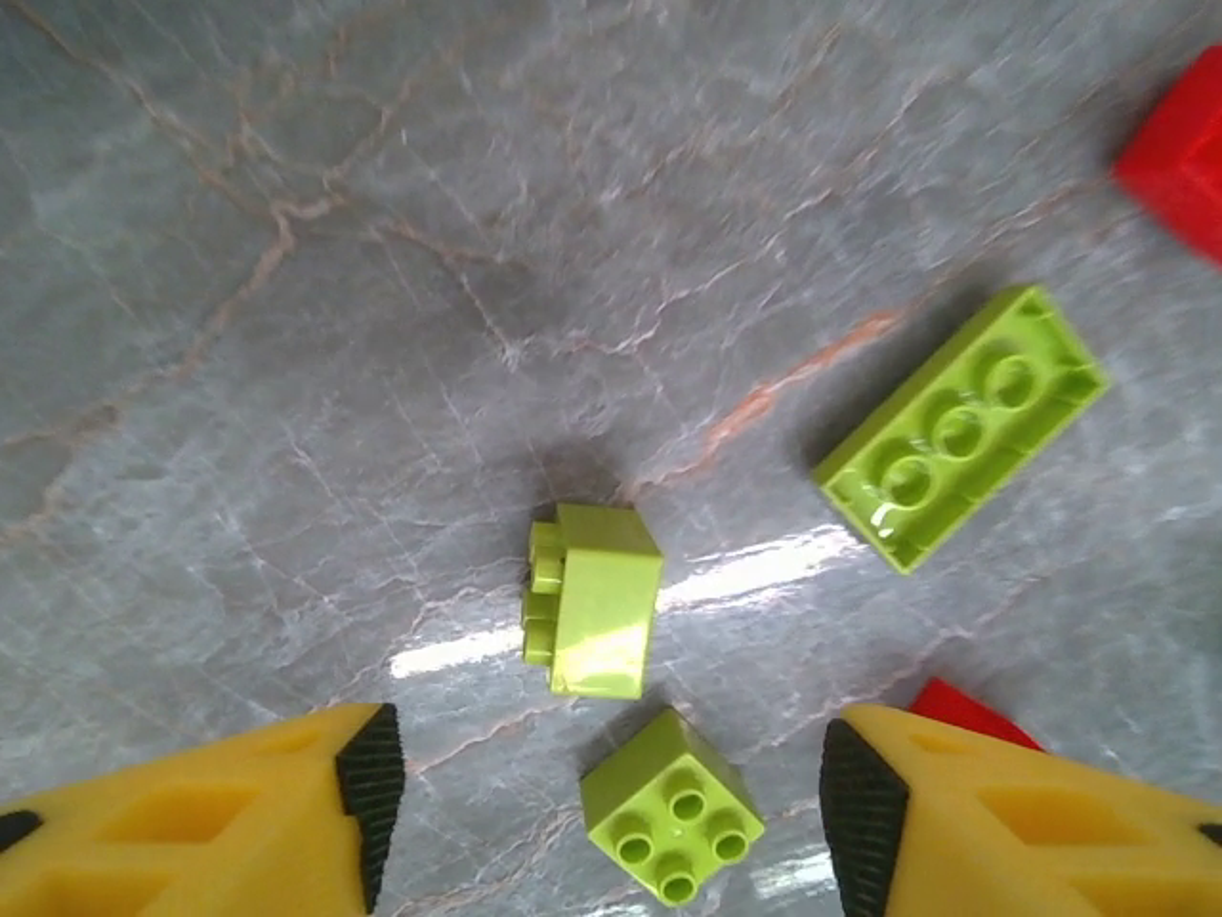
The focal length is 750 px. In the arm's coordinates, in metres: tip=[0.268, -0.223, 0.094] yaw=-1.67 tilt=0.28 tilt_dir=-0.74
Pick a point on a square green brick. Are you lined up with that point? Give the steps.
Square green brick: at (596, 558)
Going straight down, the gripper lands at: (567, 579)
Gap right in the picture ≈ 0.006 m
Gap up in the picture ≈ 0.005 m
Picture right, in the arm's axes = (cos(yaw), sin(yaw)) = (cos(-1.67), sin(-1.67)) = (-0.099, -0.995)
Picture up, in the arm's axes = (-sin(yaw), cos(yaw)) = (0.995, -0.099)
Move = gap right * picture right + gap up * picture up = 0.006 * (-0.099, -0.995) + 0.005 * (0.995, -0.099) = (0.004, -0.006) m
New position = tip + move = (0.268, -0.223) + (0.004, -0.006) = (0.272, -0.229) m
Length of the move = sqrt(0.004^2 + (-0.006)^2) = 0.007 m
Lined up (within 0.02 m)? 0.007 < 0.02, so yes
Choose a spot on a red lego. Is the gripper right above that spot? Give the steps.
Red lego: at (1169, 167)
Going straight down, the gripper lands at: (567, 579)
Gap right in the picture ≈ 0.129 m
Gap up in the picture ≈ 0.077 m
Picture right, in the arm's axes = (cos(yaw), sin(yaw)) = (cos(-1.67), sin(-1.67)) = (-0.099, -0.995)
Picture up, in the arm's axes = (-sin(yaw), cos(yaw)) = (0.995, -0.099)
Move = gap right * picture right + gap up * picture up = 0.129 * (-0.099, -0.995) + 0.077 * (0.995, -0.099) = (0.064, -0.136) m
New position = tip + move = (0.268, -0.223) + (0.064, -0.136) = (0.332, -0.359) m
Length of the move = sqrt(0.064^2 + (-0.136)^2) = 0.150 m
Lined up (within 0.02 m)? 0.150 >= 0.02, so no
